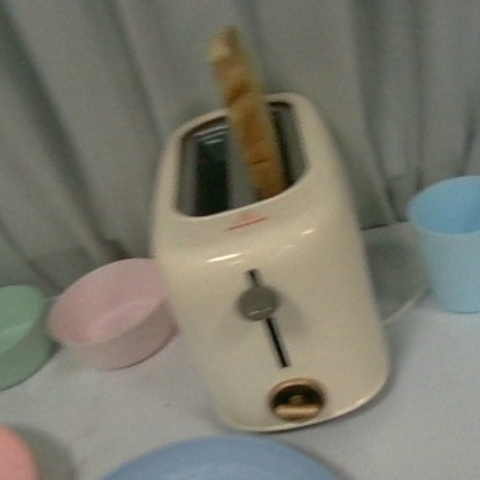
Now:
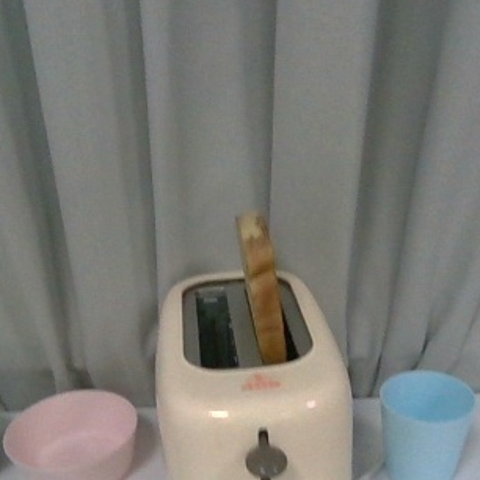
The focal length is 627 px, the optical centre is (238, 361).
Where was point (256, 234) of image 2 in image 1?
[226, 54]
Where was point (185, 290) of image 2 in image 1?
[184, 136]
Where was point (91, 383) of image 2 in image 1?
[128, 252]
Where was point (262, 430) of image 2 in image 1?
[250, 271]
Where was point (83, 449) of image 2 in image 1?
[130, 318]
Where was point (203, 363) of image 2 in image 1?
[198, 211]
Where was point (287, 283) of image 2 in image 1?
[287, 104]
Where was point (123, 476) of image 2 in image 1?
[167, 338]
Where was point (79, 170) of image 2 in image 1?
[44, 26]
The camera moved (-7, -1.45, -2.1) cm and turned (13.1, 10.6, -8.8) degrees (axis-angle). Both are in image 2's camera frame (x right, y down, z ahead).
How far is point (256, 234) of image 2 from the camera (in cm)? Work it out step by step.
Match in image 1: (226, 54)
Lens distortion: small
Corrected for the turn = (226, 54) rotated by (-13.1, -10.6, 8.8) degrees = (148, 206)
Shift in x = 148 - 256 = -108 px
Pixels from centre = 148 - 238 = -90 px
Depth = (focal length * move right - pixels from centre * move ahead) / shift = (627 * (-7) - (-90) * (-2.1)) / (-108) = (-4389 - 189) / (-108) = -4578 / (-108) = 42.4 cm
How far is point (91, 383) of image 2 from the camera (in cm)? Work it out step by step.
Match in image 1: (128, 252)
Lens distortion: small
Corrected for the turn = (128, 252) rotated by (-13.1, -10.6, 8.8) degrees = (14, 369)
Shift in x = 14 - 91 = -77 px
Pixels from centre = 14 - 238 = -224 px
Depth = (focal length * move right - pixels from centre * move ahead) / shift = (627 * (-7) - (-224) * (-2.1)) / (-77) = (-4389 - 470.4) / (-77) = -4859.4 / (-77) = 63.1 cm
